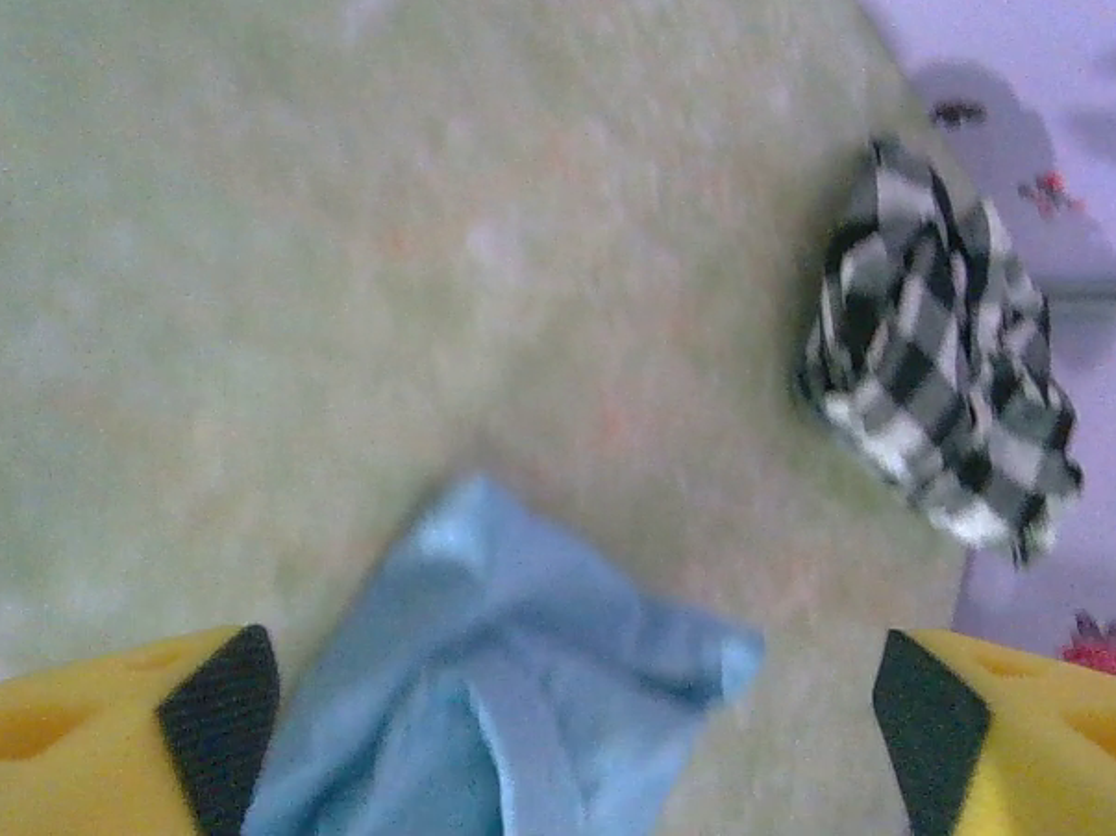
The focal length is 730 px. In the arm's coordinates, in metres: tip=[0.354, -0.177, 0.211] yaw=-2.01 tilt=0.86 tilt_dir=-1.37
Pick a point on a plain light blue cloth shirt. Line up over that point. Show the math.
Plain light blue cloth shirt: pixel (498, 692)
Where the gripper would land: (173, 459)
Offset right in the picture ≈ 0.093 m
Offset up in the picture ≈ -0.087 m
Picture right, in the arm's axes = (cos(yaw), sin(yaw)) = (cos(-2.01), sin(-2.01)) = (-0.425, -0.905)
Picture up, in the arm's axes = (-sin(yaw), cos(yaw)) = (0.905, -0.425)
Move = offset right * picture right + offset up * picture up = 0.093 * (-0.425, -0.905) + (-0.087) * (0.905, -0.425) = (-0.118, -0.047) m
New position = tip + move = (0.354, -0.177) + (-0.118, -0.047) = (0.236, -0.224) m
Length of the move = sqrt((-0.118)^2 + (-0.047)^2) = 0.127 m
Lined up before moving (within 0.02 m)? 0.127 >= 0.02, so no
